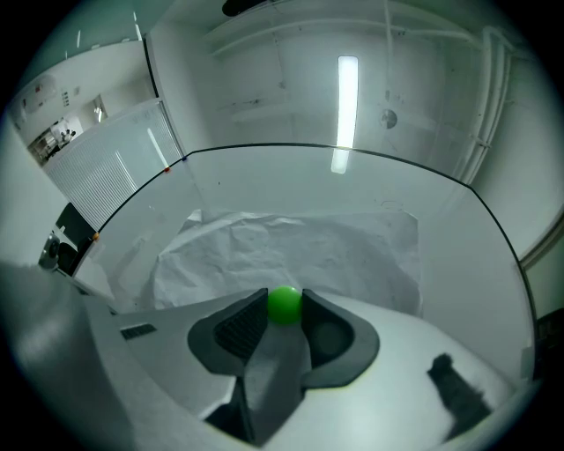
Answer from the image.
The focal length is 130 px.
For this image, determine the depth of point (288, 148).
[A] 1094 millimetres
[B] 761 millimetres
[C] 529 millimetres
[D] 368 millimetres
[D]
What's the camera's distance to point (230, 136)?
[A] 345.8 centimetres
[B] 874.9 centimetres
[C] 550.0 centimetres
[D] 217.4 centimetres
[D]
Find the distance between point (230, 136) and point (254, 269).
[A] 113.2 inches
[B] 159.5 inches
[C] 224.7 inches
[A]
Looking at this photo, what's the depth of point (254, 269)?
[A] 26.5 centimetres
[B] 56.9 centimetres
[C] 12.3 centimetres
[C]
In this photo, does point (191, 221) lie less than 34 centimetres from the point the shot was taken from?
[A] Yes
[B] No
[A]
